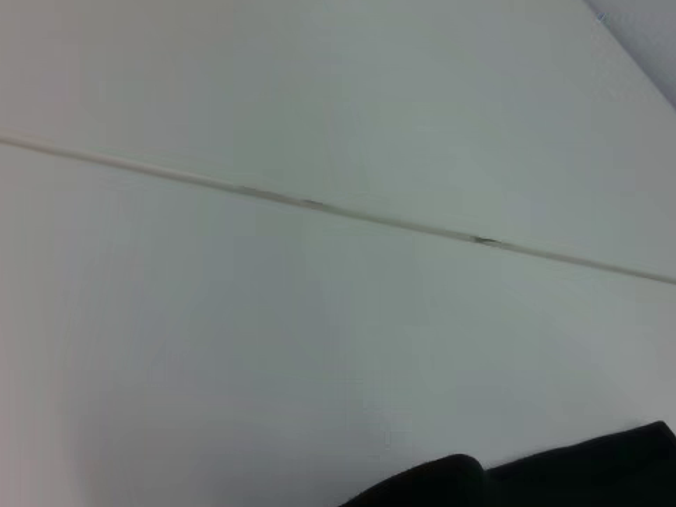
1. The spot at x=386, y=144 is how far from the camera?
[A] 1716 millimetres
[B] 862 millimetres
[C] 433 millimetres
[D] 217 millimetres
C
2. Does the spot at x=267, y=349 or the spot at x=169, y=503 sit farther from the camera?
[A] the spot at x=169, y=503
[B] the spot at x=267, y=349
B
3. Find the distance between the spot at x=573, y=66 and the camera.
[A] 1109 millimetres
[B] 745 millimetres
B
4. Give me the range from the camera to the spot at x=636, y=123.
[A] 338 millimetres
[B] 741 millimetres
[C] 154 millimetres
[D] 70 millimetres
B
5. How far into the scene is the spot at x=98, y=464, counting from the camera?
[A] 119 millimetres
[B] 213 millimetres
B
